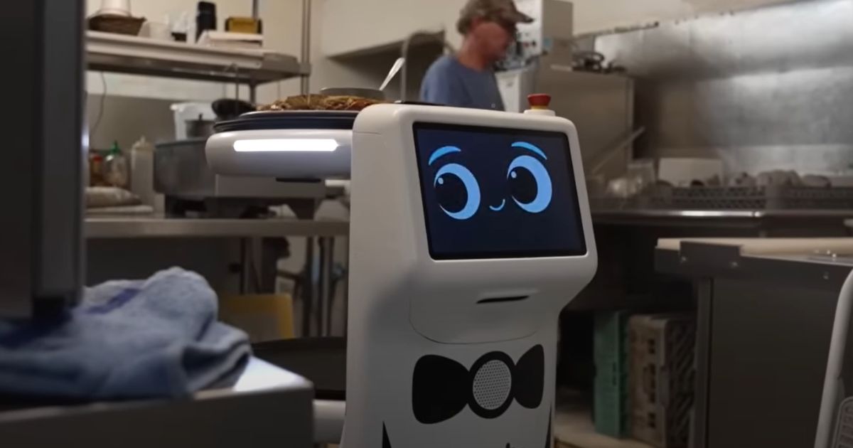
### How long does the plastic crate at <610, 374> measure from end to end?
41 cm

### How long would the plastic container at <142, 171> be if I held it up to a ruler?
23 cm

### the plastic container at <142, 171>, width
8 cm

